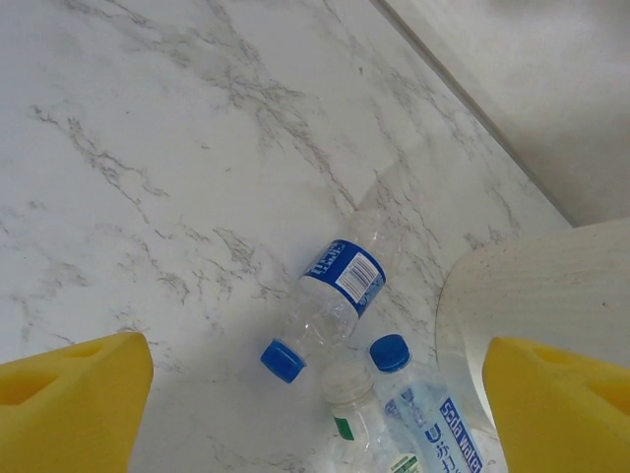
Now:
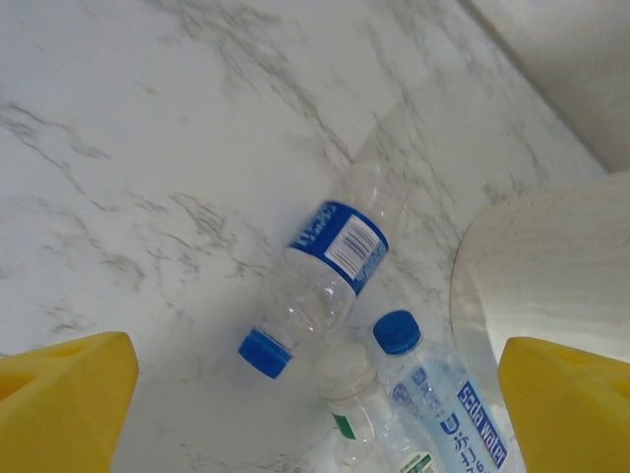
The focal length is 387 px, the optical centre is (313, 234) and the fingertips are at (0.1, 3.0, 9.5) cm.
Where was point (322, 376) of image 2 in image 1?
[327, 384]
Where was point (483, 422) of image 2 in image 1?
[462, 435]
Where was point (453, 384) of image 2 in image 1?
[436, 399]
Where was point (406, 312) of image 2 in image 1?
[398, 336]
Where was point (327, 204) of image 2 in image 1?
[337, 242]
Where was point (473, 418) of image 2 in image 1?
[453, 430]
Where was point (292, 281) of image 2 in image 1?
[307, 302]
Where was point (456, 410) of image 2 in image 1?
[438, 421]
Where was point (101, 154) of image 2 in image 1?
[164, 193]
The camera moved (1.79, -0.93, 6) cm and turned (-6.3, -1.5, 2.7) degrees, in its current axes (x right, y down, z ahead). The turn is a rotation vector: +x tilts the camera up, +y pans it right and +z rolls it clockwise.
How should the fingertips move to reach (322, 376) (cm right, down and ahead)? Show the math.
In image 1: (327, 384)
Lens distortion: small
Corrected for the turn = (327, 384) rotated by (6.3, 1.5, -2.7) degrees = (342, 336)
Parallax in y = 336 - 376 = -40 px
Pixels from centre = 336 - 234 = 102 px
Depth = (focal length * move down - pixels from centre * move ahead) / parallax = (387 * (-0.93) - 102 * 6) / (-40) = (-359.91 - 612) / (-40) = -971.91 / (-40) = 24.3 cm
Right of the camera = (x - centre x) * depth / focal length = (322 - 313) * 24.3 / 387 = 0.6 cm
Down from the camera = (y - centre y) * depth / focal length = (376 - 234) * 24.3 / 387 = 8.9 cm
From the fingertips = (right, down, depth) - fingertips = (0.6, 8.9, 24.3) - (0.1, 3.0, 9.5) = (0.5, 5.9, 14.8) cm
Between the fingers? no
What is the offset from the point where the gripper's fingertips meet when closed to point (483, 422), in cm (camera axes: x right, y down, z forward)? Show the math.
In image 1: (462, 435)
Lens distortion: small
Corrected for the turn = (462, 435) rotated by (6.3, 1.5, -2.7) degrees = (474, 378)
Parallax in y = 378 - 422 = -44 px
Pixels from centre = 378 - 234 = 144 px
Depth = (focal length * move down - pixels from centre * move ahead) / parallax = (387 * (-0.93) - 144 * 6) / (-44) = (-359.91 - 864) / (-44) = -1223.91 / (-44) = 27.8 cm
Right of the camera ~ 12.3 cm
Down from the camera ~ 13.6 cm
From the fingertips = (right, down, depth) - fingertips = (12.3, 13.6, 27.8) - (0.1, 3.0, 9.5) = (12.2, 10.6, 18.3) cm
Between the fingers? no
